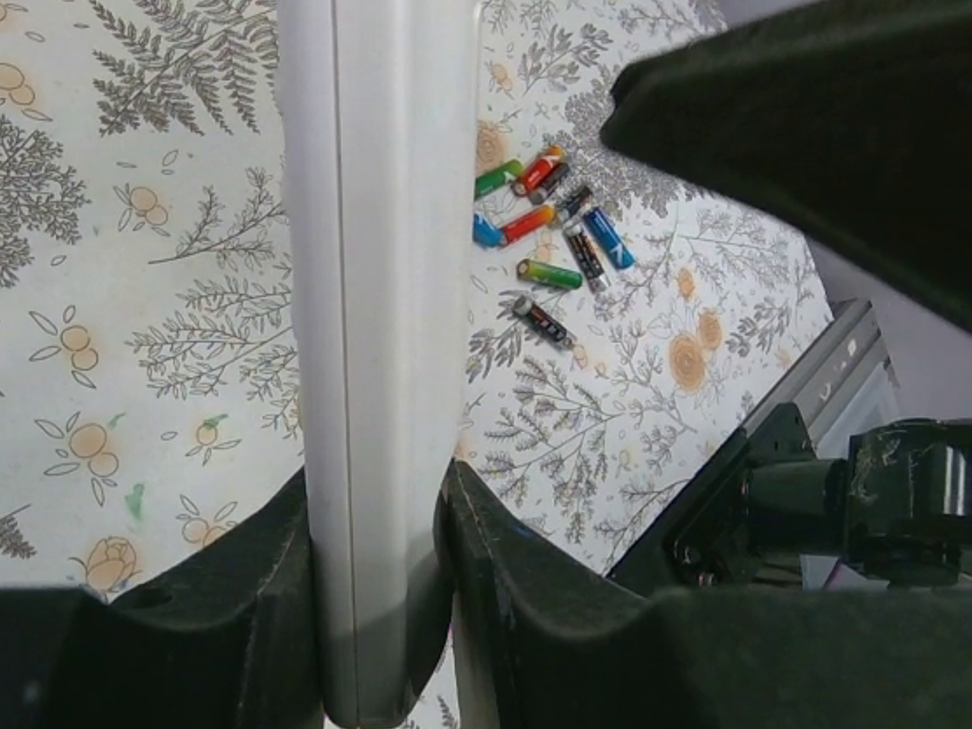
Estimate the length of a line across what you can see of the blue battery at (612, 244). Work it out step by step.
Physical size ≈ 4.4 cm
Endpoints: (588, 210), (629, 267)
Size in pixels = sqrt((629 - 588)^2 + (267 - 210)^2) = 70 px
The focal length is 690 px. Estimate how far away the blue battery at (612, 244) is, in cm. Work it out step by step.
Depth = focal length * physical size / size in pixels = 690 * 4.4 / 70 = 43.4 cm
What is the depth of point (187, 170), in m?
0.274
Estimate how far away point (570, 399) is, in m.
0.386
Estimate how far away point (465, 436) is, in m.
0.339
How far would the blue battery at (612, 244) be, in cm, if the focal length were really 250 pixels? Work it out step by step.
Depth = focal length * physical size / size in pixels = 250 * 4.4 / 70 = 15.7 cm
